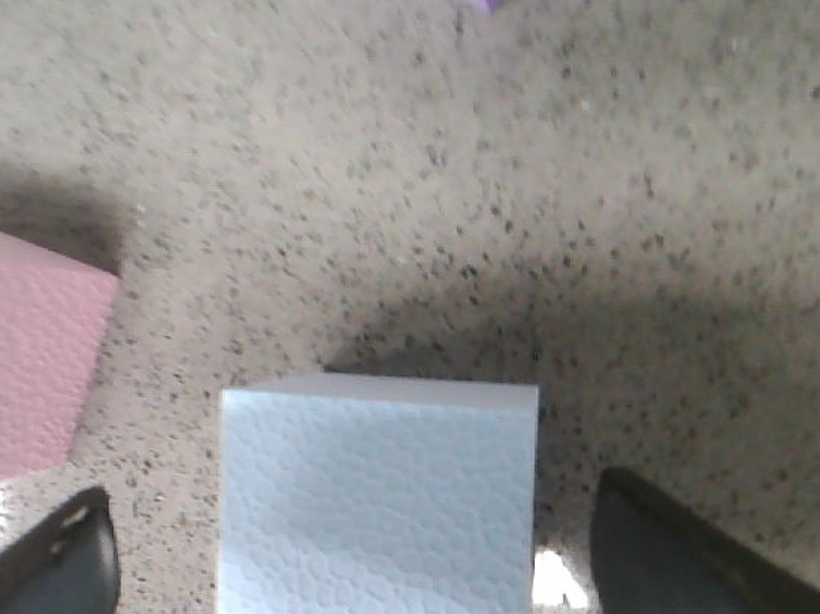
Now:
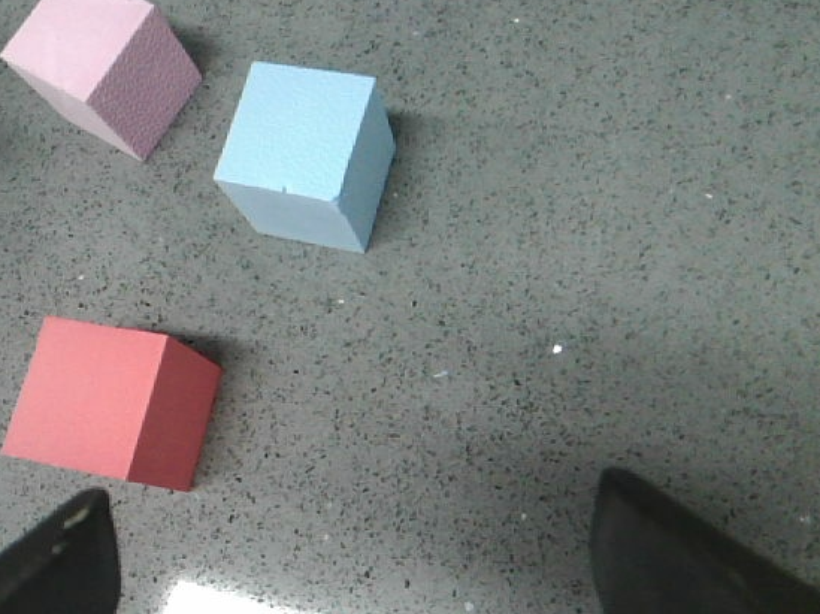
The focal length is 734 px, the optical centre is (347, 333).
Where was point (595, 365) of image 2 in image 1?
out of view
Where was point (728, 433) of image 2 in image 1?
out of view
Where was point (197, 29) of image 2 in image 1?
[83, 173]
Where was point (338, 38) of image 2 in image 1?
[359, 151]
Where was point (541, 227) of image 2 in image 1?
out of view
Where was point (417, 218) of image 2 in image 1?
hidden
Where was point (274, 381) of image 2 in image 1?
out of view
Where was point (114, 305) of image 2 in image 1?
out of view
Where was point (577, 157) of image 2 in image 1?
out of view
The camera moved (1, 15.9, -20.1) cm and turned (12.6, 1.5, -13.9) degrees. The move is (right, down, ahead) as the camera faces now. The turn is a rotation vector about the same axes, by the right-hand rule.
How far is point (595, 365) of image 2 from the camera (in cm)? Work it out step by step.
In image 1: out of view, so can't triangulate
Depth ≈ 32.7 cm
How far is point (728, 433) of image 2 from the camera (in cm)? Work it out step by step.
In image 1: out of view, so can't triangulate
Depth ≈ 30.8 cm
